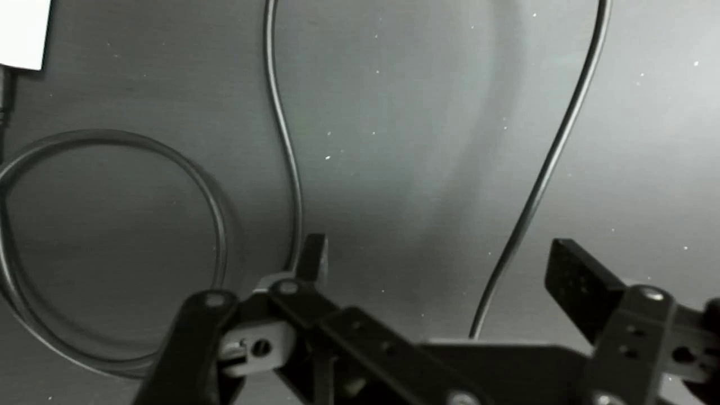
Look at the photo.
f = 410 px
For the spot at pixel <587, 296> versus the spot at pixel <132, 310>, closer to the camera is the spot at pixel <587, 296>.
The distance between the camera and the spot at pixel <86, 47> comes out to 21.2 cm.
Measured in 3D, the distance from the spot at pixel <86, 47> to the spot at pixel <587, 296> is 25.3 cm.
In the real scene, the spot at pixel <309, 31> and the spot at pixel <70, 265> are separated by 18.9 cm, point to point.
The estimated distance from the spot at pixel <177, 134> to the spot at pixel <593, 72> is 22.4 cm.
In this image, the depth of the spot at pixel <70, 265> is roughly 23.7 cm.
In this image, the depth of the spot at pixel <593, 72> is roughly 21.8 cm.
